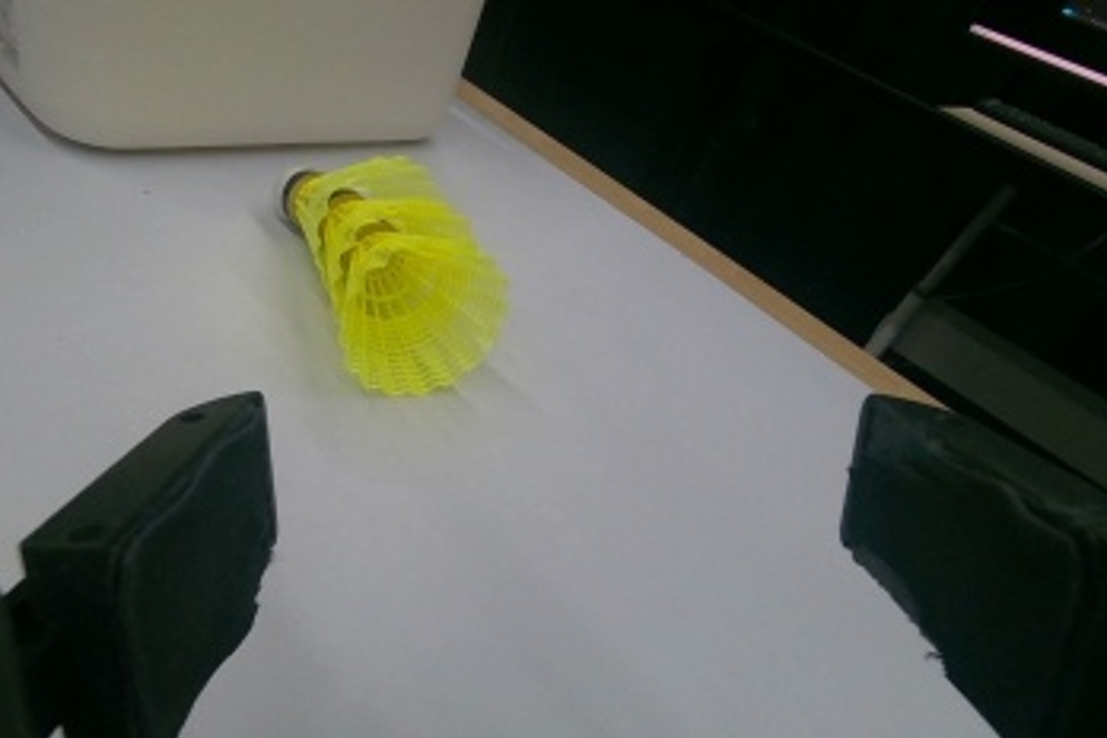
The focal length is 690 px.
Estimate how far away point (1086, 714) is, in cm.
6.3
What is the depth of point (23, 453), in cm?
19.1
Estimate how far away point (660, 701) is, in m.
0.20
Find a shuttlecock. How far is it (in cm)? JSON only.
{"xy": [418, 287], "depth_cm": 25.6}
